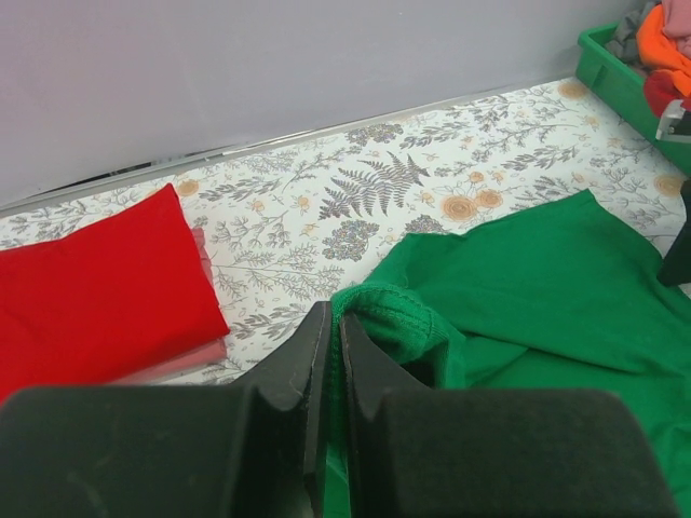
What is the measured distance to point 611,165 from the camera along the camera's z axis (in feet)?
1.76

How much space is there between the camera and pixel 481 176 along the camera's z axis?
540mm

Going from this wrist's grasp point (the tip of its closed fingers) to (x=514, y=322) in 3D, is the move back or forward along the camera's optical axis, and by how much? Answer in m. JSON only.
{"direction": "forward", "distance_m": 0.269}

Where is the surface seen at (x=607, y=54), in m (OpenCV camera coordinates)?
(0.362, -0.279, 0.559)

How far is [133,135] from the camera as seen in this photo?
0.57m

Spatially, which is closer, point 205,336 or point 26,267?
point 205,336

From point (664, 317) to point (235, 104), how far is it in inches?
22.03

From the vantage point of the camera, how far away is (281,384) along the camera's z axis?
0.259ft

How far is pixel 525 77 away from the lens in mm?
654

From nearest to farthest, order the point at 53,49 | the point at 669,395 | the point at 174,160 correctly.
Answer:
the point at 669,395, the point at 53,49, the point at 174,160

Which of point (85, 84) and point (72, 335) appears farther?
point (85, 84)

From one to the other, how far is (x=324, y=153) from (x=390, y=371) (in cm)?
52.5

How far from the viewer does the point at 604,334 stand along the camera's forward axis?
395 mm

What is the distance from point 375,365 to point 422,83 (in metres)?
0.62

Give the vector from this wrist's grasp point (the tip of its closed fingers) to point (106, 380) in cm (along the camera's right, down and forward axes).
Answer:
(-20.9, 8.9, 23.4)

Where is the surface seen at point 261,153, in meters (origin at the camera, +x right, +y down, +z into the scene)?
(-0.105, -0.152, 0.591)

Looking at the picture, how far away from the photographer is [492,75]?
0.64 m

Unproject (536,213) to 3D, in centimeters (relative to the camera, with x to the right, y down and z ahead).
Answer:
(23.6, -5.9, 50.0)

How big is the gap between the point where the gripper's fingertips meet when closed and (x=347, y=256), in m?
0.34

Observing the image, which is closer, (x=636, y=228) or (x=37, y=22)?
(x=37, y=22)

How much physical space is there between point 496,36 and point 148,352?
23.65 inches

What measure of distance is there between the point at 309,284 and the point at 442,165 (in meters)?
0.24

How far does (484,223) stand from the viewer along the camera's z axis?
49.5 centimetres

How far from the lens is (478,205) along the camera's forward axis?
1.689 ft

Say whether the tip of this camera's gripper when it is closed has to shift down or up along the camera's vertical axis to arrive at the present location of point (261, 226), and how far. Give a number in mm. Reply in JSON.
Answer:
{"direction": "up", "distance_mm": 63}

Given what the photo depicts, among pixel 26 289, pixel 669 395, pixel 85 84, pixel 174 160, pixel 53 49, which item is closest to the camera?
pixel 669 395

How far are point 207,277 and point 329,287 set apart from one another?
13.0cm
